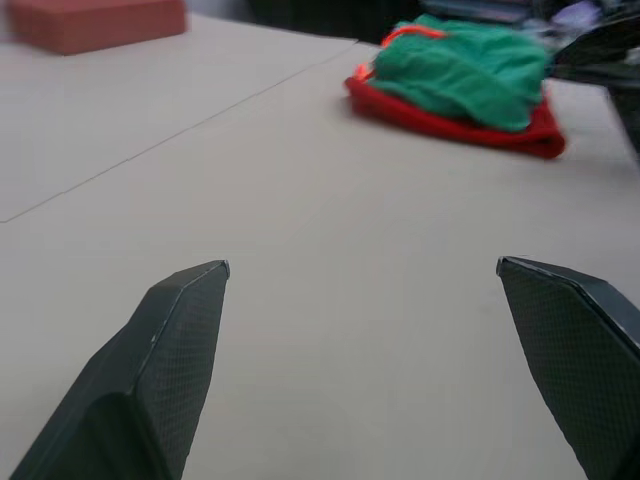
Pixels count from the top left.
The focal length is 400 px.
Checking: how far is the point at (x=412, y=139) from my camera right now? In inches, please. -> about 14.9in
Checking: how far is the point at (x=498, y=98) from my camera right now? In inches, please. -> about 15.0in
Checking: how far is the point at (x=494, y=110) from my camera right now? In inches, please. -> about 15.0in
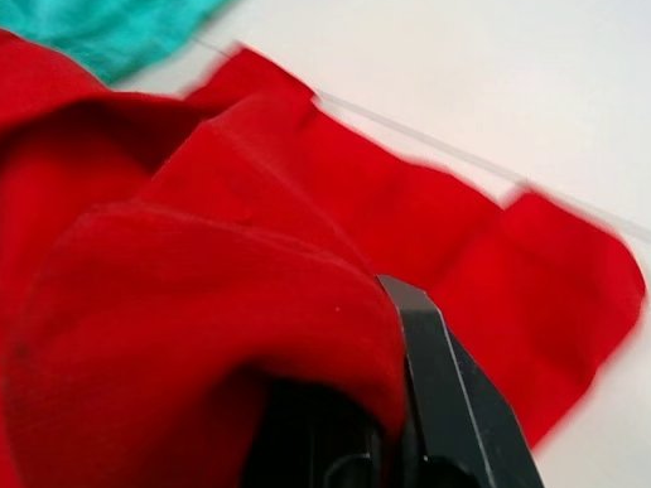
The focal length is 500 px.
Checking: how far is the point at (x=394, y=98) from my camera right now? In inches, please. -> about 9.4in
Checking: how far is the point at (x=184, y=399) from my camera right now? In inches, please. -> about 2.2in
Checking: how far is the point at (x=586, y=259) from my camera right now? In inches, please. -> about 6.2in
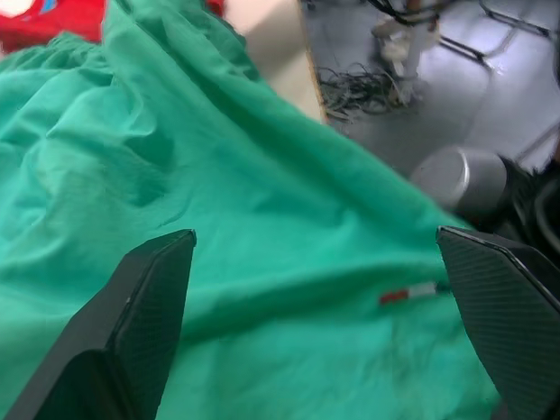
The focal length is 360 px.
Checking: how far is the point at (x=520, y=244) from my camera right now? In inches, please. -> about 3.1in
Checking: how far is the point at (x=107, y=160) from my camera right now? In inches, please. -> about 6.7in
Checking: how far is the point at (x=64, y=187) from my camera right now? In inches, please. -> about 6.1in
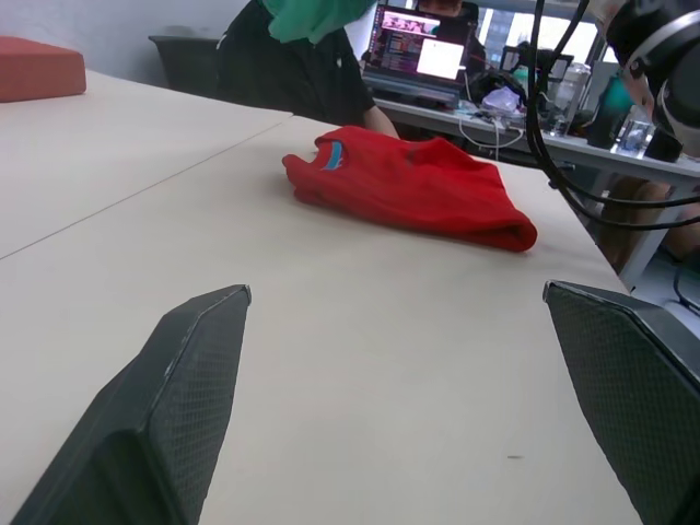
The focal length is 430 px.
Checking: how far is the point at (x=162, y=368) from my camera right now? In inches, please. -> about 2.5in
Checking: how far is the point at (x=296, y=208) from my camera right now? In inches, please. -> about 13.9in
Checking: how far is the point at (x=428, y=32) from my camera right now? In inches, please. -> about 53.8in
